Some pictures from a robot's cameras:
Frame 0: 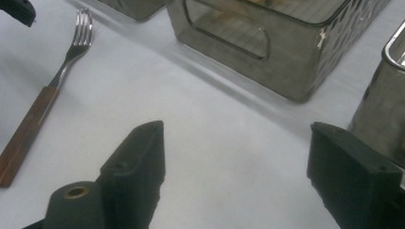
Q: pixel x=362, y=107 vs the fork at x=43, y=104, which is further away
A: fork at x=43, y=104
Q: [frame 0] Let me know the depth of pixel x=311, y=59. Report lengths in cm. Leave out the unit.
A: 17.1
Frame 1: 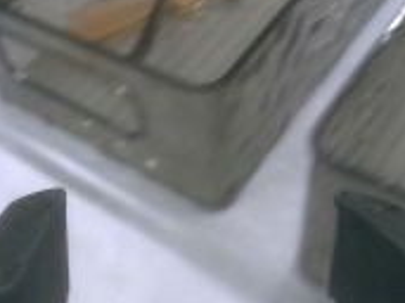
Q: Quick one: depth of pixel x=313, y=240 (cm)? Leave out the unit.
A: 18.1
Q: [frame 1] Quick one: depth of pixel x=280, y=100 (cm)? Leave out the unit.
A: 22.4
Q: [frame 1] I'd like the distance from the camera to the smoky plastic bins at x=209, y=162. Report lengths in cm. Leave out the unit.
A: 19.7
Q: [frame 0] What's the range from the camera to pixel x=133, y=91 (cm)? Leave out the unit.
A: 24.9
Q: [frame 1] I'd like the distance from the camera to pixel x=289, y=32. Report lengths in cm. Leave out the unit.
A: 19.9
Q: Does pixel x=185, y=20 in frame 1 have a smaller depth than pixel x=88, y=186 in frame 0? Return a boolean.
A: False
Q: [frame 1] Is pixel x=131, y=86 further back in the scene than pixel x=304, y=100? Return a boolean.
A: False
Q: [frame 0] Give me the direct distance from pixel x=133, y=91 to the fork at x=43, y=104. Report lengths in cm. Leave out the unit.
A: 8.0
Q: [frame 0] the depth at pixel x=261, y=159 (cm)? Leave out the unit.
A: 19.1
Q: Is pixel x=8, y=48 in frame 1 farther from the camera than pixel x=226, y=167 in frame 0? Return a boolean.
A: True
